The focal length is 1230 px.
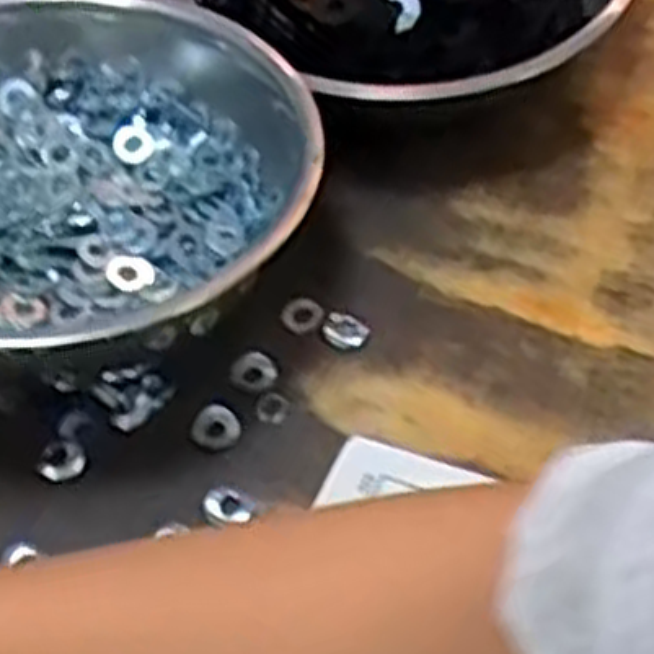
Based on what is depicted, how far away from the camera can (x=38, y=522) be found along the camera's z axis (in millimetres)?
554

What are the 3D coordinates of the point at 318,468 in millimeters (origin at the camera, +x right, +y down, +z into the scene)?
(-4, 64, 557)

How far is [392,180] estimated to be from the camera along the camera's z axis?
65.5 cm

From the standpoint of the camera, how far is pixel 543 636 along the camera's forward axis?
0.325 metres

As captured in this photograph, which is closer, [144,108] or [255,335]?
[255,335]

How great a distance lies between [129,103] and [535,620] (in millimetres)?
420

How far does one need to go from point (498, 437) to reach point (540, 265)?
10.8 cm

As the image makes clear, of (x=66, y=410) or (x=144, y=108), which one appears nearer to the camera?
(x=66, y=410)

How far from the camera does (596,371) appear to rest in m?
0.584

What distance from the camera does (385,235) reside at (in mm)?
639

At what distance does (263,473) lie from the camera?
55.6 centimetres

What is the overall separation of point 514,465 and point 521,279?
0.107 meters

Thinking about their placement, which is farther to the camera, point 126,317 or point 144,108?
point 144,108

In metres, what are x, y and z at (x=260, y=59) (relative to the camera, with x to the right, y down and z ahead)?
(-0.034, -0.137, 0.625)

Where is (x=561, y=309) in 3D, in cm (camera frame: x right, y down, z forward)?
(11.7, -0.9, 60.7)

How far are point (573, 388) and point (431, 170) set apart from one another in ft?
0.502

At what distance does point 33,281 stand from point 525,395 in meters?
0.245

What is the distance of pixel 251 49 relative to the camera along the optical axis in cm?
62.6

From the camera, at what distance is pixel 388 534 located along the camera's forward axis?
0.349 metres

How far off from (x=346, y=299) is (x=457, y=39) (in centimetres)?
18.3

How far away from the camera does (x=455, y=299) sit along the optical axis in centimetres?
61.5
